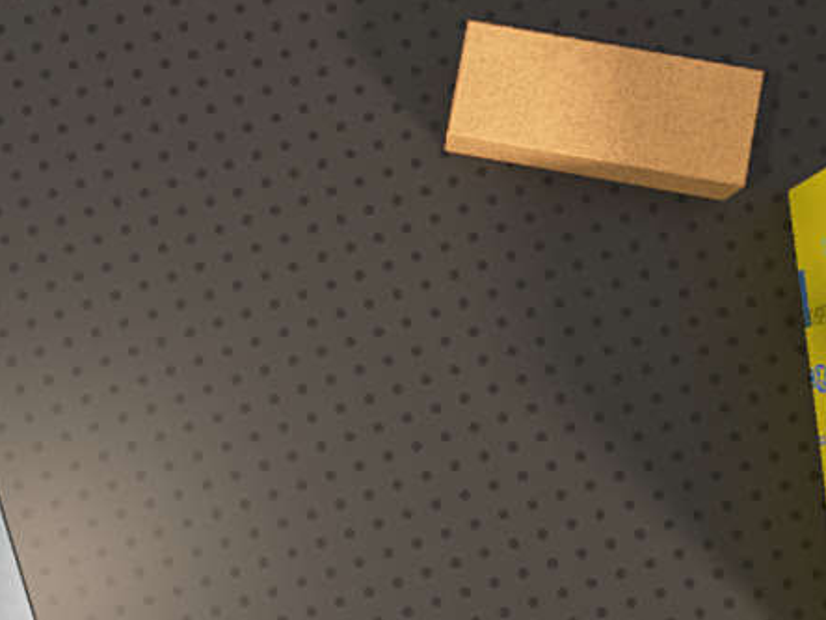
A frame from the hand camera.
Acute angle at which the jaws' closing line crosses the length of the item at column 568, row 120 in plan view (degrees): 12°
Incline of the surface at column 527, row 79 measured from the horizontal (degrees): 0°
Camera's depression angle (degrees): 85°
